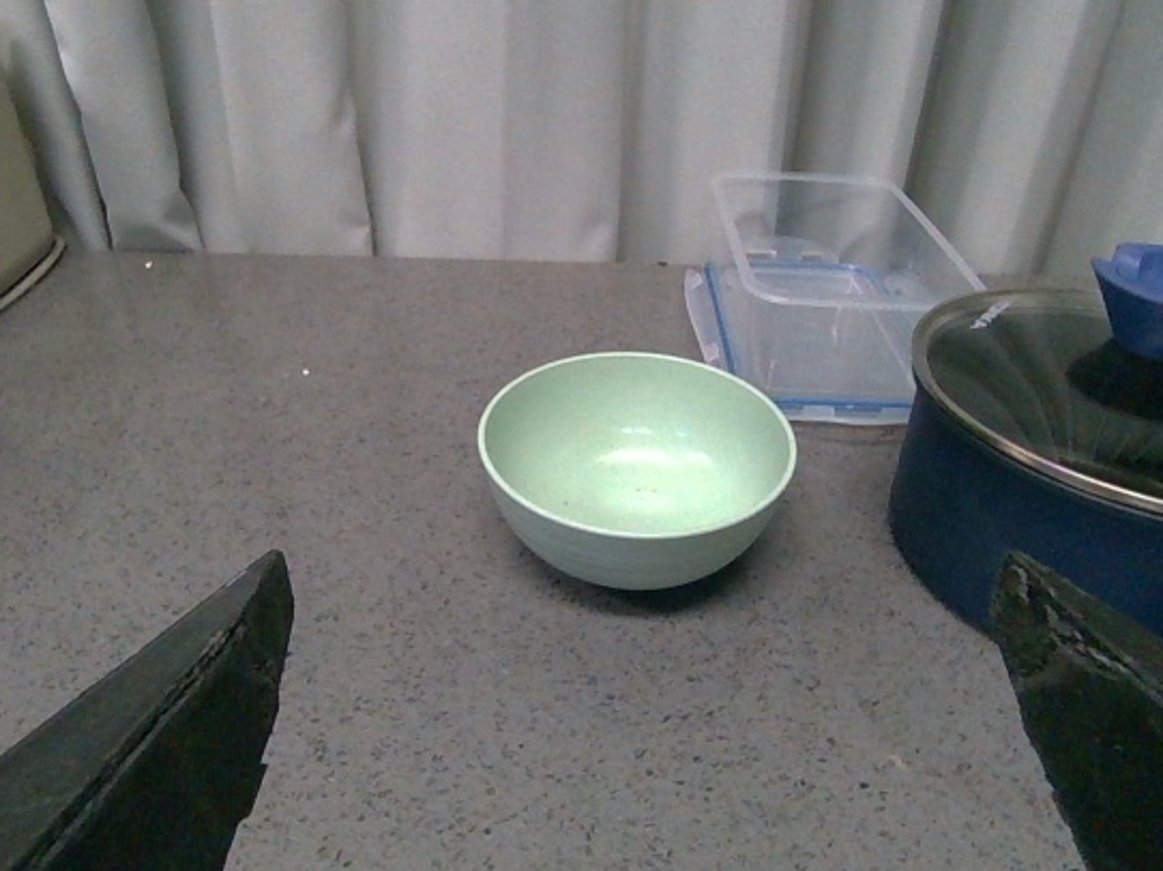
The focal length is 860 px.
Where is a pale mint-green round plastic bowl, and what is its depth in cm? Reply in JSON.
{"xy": [636, 466], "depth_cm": 43.3}
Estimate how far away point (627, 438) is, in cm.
43.8
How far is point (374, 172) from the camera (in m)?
0.67
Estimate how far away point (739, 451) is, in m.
0.41
